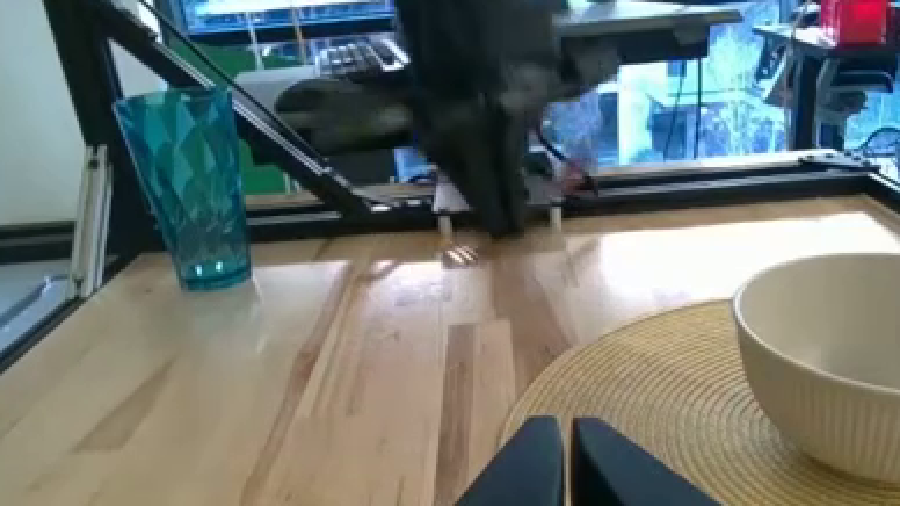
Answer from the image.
How wide is the teal tumbler at [179, 133] where the fingers would close on it? Around 3.0 inches.
how far the bowl at [854, 323] from the teal tumbler at [179, 133] Around 19.8 inches.
What is the longest measurement of the teal tumbler at [179, 133]? Around 6.4 inches.
